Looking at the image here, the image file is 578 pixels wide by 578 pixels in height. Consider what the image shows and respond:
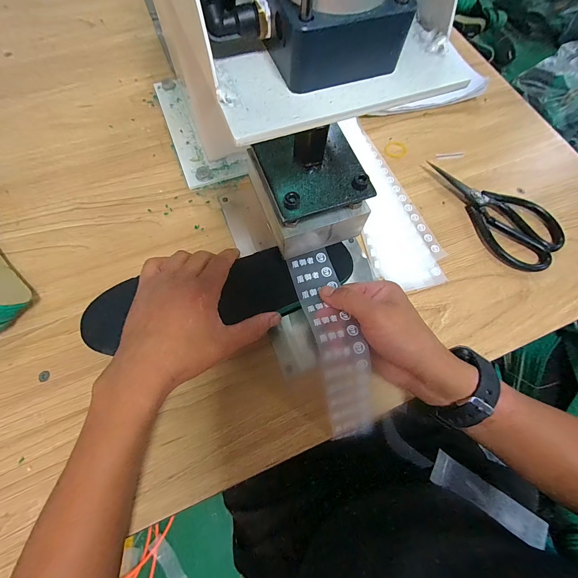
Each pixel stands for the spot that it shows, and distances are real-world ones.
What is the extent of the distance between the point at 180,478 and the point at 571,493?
0.33 m

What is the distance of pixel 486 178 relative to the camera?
0.40 m

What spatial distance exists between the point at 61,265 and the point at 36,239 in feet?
0.17

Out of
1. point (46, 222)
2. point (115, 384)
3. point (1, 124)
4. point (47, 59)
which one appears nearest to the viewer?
point (115, 384)

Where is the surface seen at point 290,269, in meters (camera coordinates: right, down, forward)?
(0.001, -0.019, 0.275)

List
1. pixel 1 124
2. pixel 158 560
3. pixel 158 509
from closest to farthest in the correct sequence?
1. pixel 158 509
2. pixel 1 124
3. pixel 158 560

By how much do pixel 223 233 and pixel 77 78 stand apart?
0.36 m

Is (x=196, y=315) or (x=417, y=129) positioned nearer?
(x=196, y=315)

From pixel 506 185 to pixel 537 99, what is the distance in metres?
1.51

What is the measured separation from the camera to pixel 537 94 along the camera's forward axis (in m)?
1.36

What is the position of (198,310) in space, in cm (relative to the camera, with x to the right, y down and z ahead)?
(-7.1, 1.7, 22.0)

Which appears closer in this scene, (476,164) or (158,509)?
(158,509)

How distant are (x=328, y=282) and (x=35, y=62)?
575 mm

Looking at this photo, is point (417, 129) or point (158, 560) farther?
point (158, 560)

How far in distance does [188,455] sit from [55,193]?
355 millimetres

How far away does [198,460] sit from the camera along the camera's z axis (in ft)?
0.86

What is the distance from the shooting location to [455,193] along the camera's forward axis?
1.239ft

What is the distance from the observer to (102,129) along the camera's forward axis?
0.40 metres

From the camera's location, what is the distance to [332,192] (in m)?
0.22

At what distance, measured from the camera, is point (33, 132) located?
0.39 metres

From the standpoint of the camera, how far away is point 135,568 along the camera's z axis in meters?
0.85

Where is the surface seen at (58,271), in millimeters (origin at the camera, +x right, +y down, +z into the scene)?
(-261, -19, 318)

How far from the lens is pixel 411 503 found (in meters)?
0.38
